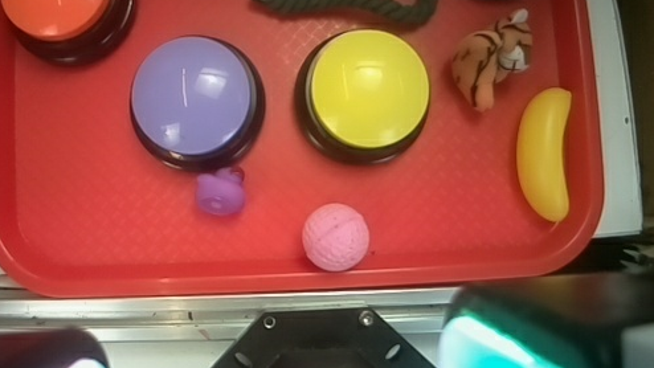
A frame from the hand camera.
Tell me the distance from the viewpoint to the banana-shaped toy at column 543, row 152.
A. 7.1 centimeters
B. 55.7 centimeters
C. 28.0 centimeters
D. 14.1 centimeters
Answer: C
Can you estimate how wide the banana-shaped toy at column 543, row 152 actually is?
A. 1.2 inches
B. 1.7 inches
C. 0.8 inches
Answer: A
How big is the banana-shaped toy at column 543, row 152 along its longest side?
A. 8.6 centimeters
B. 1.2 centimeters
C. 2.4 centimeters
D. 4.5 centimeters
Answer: A
